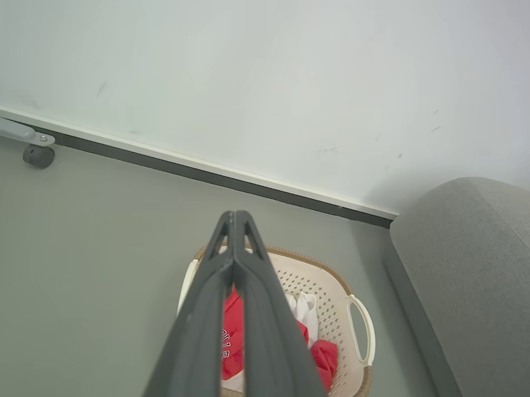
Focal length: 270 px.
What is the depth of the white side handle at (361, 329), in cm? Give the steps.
True size ~ 11.0 cm
Opposite edges: (354, 295), (370, 365)
Size in pixels = sqrt((370 - 354)**2 + (365 - 295)**2) = 72 px
Depth = focal length * true size / size in pixels = 270 * 11.0 / 72 = 41.2 cm
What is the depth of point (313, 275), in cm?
51.9
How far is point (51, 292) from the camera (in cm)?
45.6
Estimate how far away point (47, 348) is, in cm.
40.3
